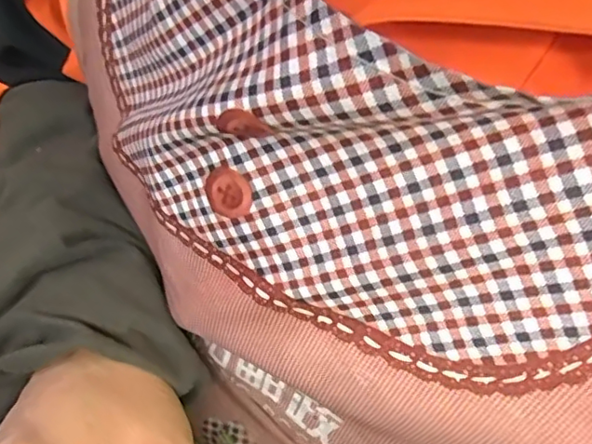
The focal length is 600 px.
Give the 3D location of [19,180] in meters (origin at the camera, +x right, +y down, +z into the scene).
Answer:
(-0.139, -0.021, 0.285)

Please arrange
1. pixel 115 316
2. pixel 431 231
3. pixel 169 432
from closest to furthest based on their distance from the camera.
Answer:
1. pixel 431 231
2. pixel 169 432
3. pixel 115 316

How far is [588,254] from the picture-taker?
0.506 ft

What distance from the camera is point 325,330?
0.193 meters

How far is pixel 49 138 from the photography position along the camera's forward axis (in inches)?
12.38

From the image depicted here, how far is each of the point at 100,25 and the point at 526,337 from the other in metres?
0.186

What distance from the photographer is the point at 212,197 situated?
18.9 cm

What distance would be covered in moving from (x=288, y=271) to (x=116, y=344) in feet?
0.269

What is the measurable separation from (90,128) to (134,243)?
3.36 inches

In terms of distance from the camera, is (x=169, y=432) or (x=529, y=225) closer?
(x=529, y=225)

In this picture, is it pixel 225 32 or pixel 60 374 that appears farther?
pixel 60 374

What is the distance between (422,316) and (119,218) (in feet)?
0.503

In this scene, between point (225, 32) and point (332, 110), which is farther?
point (225, 32)

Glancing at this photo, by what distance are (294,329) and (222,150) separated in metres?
0.063

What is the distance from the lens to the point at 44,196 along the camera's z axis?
0.268m

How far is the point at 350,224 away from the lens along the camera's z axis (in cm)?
17.6

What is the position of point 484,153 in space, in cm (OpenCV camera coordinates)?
(4.5, -1.7, 15.7)

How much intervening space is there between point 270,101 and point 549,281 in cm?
8.2

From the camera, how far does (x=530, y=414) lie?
17.4 centimetres

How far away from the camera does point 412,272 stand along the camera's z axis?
17.1cm

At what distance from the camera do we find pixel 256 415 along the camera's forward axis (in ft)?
0.935

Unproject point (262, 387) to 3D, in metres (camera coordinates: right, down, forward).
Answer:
(-0.015, 0.072, 0.256)

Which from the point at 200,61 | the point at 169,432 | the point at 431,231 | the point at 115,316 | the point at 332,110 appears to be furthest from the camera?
the point at 115,316
